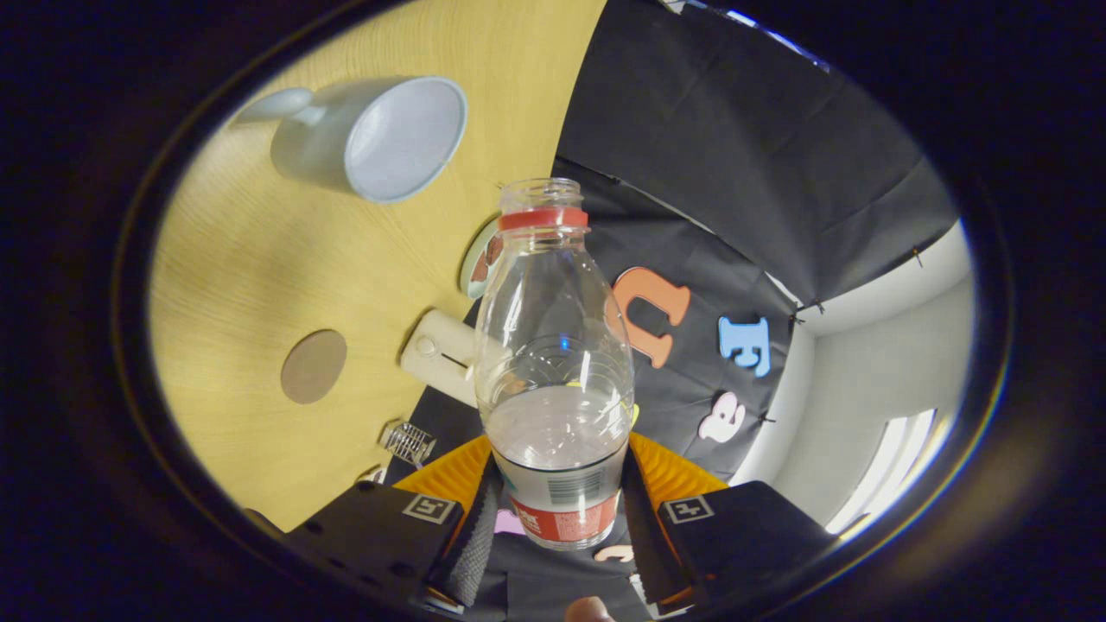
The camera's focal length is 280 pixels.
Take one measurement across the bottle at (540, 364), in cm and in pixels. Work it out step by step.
Real span ≈ 5.7 cm
Edge pixels: (474, 364), (631, 364)
Apparent span = 631 − 474 = 157 px
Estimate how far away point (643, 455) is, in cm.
11.0
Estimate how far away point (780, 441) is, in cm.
116.9
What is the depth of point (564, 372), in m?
0.090
